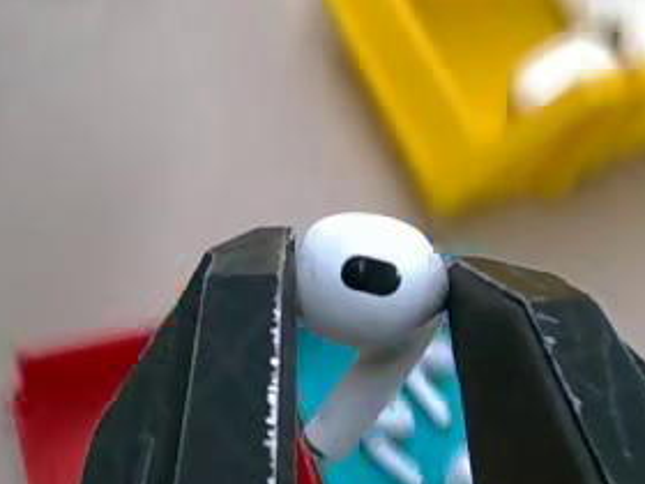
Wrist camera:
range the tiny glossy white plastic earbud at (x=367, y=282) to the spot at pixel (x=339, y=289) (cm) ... 0.3
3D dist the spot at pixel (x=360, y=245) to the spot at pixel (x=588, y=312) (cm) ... 2.9
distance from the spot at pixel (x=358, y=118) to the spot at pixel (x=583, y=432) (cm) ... 28.2
